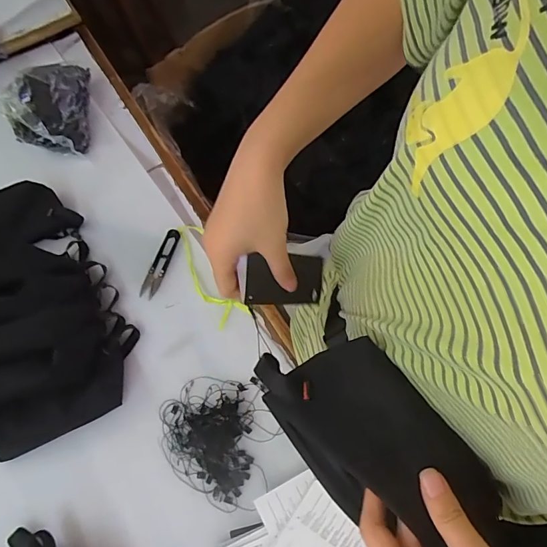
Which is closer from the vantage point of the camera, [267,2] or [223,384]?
[223,384]

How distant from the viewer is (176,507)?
478 mm

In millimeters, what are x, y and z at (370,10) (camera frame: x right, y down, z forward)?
(76, -204, 346)

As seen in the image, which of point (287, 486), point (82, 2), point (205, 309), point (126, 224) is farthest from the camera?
point (82, 2)

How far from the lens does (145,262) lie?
0.599 metres

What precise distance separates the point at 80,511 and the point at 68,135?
1.709ft

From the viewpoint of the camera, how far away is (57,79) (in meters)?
0.679

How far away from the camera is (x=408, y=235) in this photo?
248 mm

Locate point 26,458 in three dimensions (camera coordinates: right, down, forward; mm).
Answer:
(-294, 222, 504)

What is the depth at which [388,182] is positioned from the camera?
243 millimetres

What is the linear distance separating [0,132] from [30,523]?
1.945 feet

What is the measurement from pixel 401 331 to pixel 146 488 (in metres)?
0.388

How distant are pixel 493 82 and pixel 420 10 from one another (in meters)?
0.161

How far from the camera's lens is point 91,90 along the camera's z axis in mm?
733

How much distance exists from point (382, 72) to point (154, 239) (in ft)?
1.242

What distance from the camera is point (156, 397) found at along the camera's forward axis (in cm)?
53.2

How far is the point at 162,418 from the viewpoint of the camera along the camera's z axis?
52.2 cm

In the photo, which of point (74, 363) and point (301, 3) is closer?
point (74, 363)

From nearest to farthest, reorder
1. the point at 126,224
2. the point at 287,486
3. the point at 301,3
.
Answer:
the point at 287,486, the point at 126,224, the point at 301,3

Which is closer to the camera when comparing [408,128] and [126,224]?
[408,128]

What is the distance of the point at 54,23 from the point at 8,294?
1.662ft

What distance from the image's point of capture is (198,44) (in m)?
1.036

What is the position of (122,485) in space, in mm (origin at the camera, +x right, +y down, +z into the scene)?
(-177, 250, 488)
